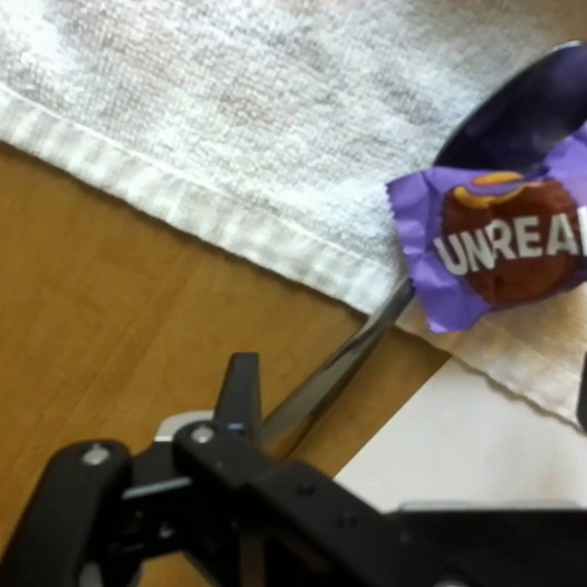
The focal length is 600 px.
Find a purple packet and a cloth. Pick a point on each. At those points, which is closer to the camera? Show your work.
Purple packet: pixel (501, 229), depth ≈ 14.5 cm
Cloth: pixel (240, 111), depth ≈ 17.3 cm
Depths: 14.5 < 17.3
Answer: purple packet
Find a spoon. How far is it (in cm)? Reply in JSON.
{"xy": [578, 86], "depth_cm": 14.6}
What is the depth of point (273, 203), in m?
0.181
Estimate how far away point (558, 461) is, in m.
0.208
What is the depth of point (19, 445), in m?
0.216
